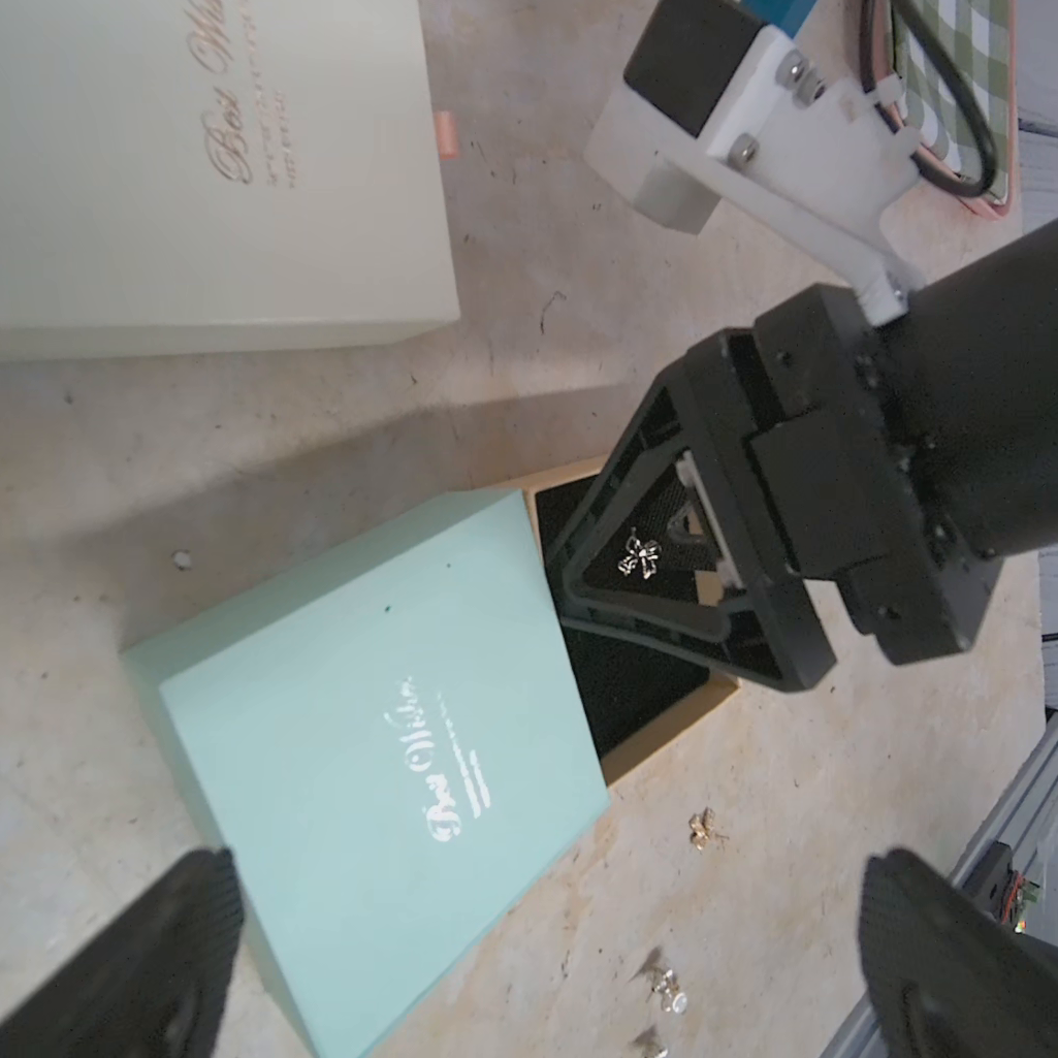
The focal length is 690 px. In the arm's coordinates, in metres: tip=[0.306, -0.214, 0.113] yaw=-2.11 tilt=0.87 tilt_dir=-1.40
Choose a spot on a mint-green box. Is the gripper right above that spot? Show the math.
Mint-green box: at (374, 712)
Spot straight below the gripper: (325, 755)
Error right in the image ≈ 0.010 m
Error up in the image ≈ 0.006 m
Image right, in the arm's axes = (cos(yaw), sin(yaw)) = (cos(-2.11), sin(-2.11)) = (-0.513, -0.858)
Image up, in the arm's axes = (-sin(yaw), cos(yaw)) = (0.858, -0.513)
Move = error right × image right + error up × image up = 0.010 × (-0.513, -0.858) + 0.006 × (0.858, -0.513) = (0.000, -0.012) m
New position = tip + move = (0.306, -0.214) + (0.000, -0.012) = (0.306, -0.226) m
Length of the move = √(0.000² + (-0.012)²) = 0.012 m
Lined up (within 0.02 m)? 0.012 < 0.02, so yes
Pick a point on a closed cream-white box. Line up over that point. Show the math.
Closed cream-white box: at (157, 93)
Spot straight below the gripper: (325, 755)
Error right in the image ≈ -0.034 m
Error up in the image ≈ 0.117 m
Image right, in the arm's axes = (cos(yaw), sin(yaw)) = (cos(-2.11), sin(-2.11)) = (-0.513, -0.858)
Image up, in the arm's axes = (-sin(yaw), cos(yaw)) = (0.858, -0.513)
Move = error right × image right + error up × image up = -0.034 × (-0.513, -0.858) + 0.117 × (0.858, -0.513) = (0.118, -0.031) m
New position = tip + move = (0.306, -0.214) + (0.118, -0.031) = (0.424, -0.245) m
Length of the move = √(0.118² + (-0.031)²) = 0.122 m
Lined up before the move (within 0.02 m)? 0.122 ≥ 0.02, so no
